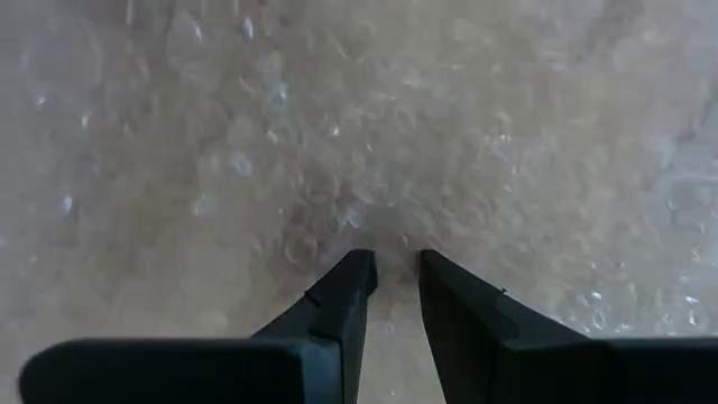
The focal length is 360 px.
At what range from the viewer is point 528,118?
0.103m

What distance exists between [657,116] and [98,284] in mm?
169

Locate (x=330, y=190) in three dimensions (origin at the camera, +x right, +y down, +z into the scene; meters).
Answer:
(-0.009, -0.004, 0.102)

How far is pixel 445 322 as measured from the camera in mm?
82

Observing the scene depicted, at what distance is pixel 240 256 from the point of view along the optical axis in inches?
4.05

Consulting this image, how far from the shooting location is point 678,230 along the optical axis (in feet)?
0.368

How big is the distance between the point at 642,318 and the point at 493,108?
8.4 cm

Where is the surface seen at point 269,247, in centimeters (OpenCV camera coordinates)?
(-2.6, 1.2, 10.3)

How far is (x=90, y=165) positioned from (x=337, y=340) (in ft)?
0.278

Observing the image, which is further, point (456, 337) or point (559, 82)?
point (559, 82)

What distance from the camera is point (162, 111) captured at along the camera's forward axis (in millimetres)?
96

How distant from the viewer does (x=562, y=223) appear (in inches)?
4.29

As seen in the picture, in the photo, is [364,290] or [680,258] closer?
[364,290]

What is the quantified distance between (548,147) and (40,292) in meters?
0.149

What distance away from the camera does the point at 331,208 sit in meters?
0.103

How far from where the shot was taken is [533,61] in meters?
0.101

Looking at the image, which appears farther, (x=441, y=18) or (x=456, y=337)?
(x=441, y=18)

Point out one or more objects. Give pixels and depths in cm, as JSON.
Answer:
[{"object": "bubbled sheet", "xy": [359, 135], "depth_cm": 10.1}]
